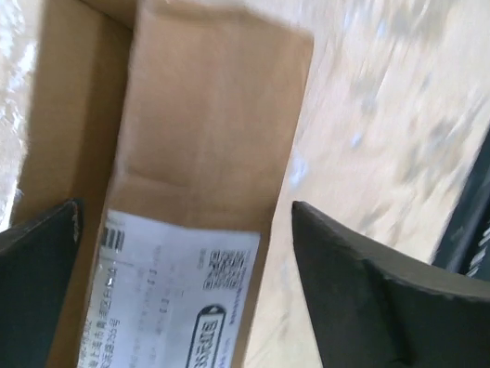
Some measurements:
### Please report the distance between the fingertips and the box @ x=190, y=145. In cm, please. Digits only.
3.0

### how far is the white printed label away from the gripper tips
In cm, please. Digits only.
3.0

